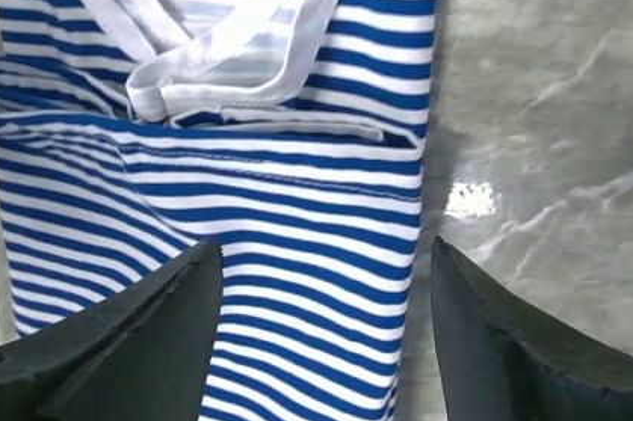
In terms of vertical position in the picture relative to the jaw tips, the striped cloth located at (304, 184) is further up.
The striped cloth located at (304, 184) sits 5.4 cm from the gripper's fingertips.
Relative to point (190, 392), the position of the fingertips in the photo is higher.
